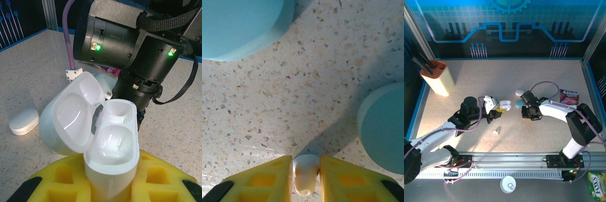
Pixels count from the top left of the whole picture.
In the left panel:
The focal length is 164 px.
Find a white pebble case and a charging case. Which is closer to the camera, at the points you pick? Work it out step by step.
White pebble case: pixel (24, 121), depth ≈ 31.5 cm
Charging case: pixel (111, 145), depth ≈ 6.9 cm
Compare the depths: 6.9 < 31.5
Closer to the camera: charging case
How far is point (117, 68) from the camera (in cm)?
18.4
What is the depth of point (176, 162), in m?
0.295
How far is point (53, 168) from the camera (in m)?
0.066
